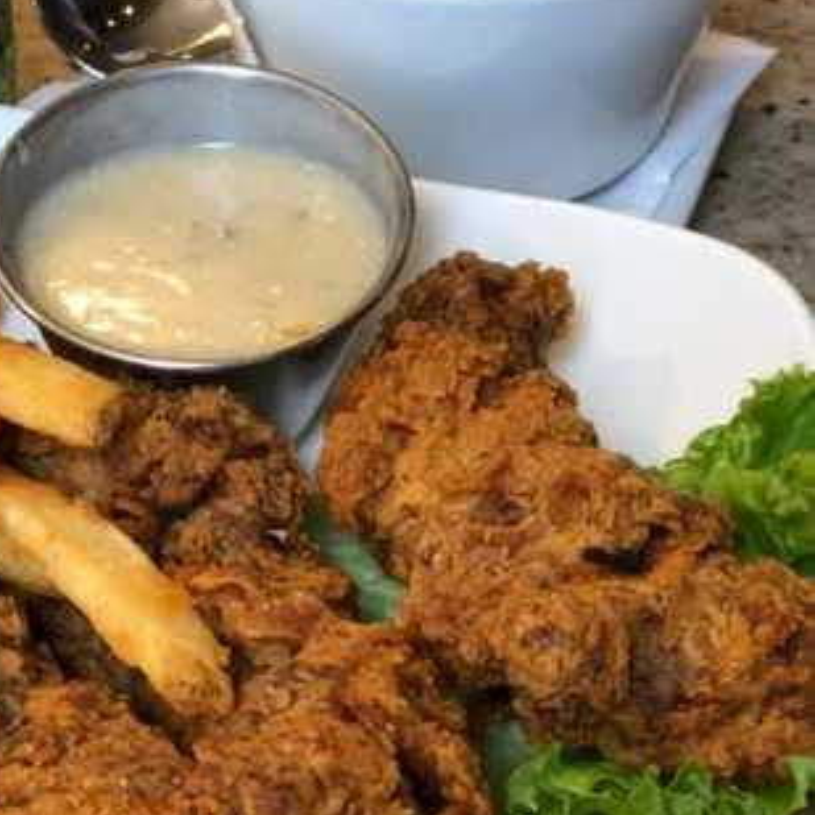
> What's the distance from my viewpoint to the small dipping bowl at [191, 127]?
about 22.6 inches
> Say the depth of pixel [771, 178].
about 24.5 inches
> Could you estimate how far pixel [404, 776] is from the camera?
about 18.0 inches
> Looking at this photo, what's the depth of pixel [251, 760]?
about 17.9 inches
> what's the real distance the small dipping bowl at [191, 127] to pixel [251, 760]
about 6.1 inches
